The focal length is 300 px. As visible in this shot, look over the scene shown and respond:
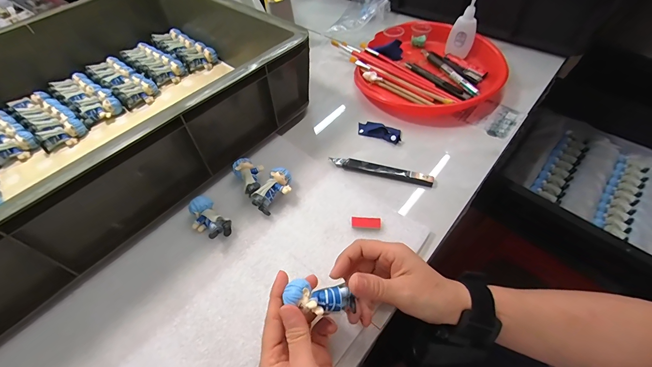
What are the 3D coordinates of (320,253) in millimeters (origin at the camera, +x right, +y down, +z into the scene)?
(-6, 80, 343)

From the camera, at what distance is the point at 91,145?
47.6 centimetres

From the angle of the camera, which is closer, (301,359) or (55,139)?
(301,359)

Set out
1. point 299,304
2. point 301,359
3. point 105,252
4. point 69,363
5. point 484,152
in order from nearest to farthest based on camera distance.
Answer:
point 301,359 → point 299,304 → point 69,363 → point 105,252 → point 484,152

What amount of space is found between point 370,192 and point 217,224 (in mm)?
193

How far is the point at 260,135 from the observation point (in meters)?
0.446

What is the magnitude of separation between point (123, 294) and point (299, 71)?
0.360 m

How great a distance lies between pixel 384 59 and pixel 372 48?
36 millimetres

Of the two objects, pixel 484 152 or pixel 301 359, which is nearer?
pixel 301 359

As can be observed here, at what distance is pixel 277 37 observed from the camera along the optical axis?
439 mm

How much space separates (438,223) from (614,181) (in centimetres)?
58.4

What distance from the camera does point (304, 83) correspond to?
0.468m

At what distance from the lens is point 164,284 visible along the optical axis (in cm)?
32.6

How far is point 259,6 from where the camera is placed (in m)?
0.594

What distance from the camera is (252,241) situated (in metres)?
0.358

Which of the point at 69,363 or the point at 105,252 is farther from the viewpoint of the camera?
the point at 105,252

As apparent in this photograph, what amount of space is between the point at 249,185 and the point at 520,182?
2.022 ft

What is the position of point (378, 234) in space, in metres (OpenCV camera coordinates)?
(0.062, 0.060, 0.353)

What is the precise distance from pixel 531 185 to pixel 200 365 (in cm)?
72.0

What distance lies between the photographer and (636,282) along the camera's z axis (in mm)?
508

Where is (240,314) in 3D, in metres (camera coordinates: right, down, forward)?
(-0.088, 0.134, 0.307)

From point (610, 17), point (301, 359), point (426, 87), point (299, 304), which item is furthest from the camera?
point (610, 17)

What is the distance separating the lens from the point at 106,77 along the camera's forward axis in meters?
0.532
